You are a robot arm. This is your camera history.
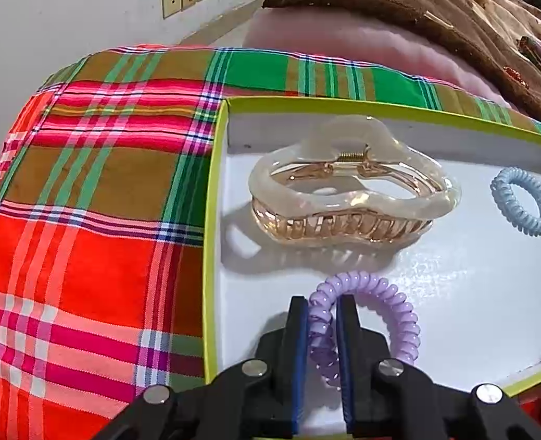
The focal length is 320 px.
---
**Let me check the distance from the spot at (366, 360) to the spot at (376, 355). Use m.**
Around 0.005 m.

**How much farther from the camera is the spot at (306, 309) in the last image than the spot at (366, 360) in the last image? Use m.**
Around 0.033 m.

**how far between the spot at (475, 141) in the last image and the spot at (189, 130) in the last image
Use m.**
Around 0.182 m.

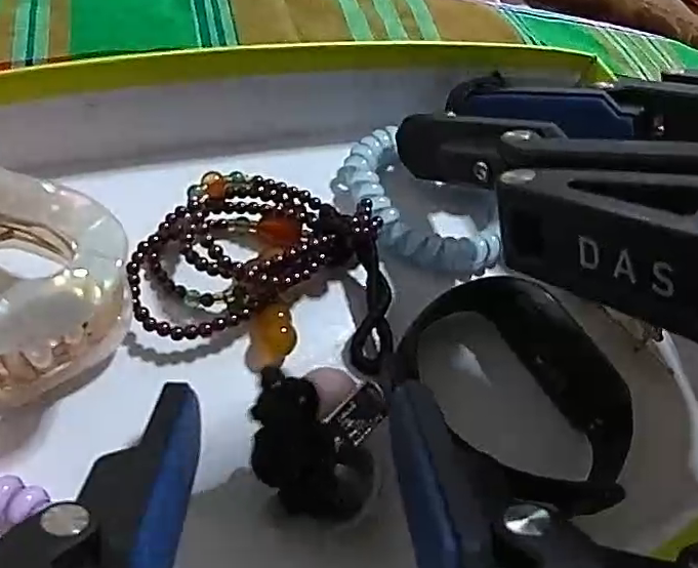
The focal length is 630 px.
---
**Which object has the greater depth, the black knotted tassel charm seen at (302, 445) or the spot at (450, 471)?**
The black knotted tassel charm seen at (302, 445).

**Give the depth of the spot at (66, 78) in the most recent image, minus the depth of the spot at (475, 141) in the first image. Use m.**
-0.036 m.

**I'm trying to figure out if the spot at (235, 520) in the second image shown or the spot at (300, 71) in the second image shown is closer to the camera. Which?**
The spot at (235, 520) in the second image shown.

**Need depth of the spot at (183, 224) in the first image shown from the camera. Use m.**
Around 0.150 m.

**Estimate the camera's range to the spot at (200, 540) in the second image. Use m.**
Around 0.120 m.

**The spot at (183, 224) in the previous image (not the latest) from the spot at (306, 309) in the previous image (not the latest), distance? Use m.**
Around 0.074 m.

